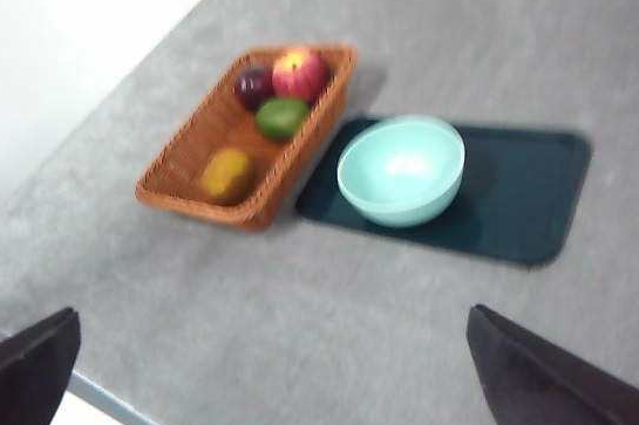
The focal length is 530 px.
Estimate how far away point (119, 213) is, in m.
0.72
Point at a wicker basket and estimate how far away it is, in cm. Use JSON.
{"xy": [221, 122], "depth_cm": 71.4}
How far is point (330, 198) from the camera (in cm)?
58.8
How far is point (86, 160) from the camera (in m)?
0.84
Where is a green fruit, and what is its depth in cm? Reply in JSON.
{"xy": [280, 116], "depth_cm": 63.0}
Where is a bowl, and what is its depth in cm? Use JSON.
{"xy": [400, 169], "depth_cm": 55.7}
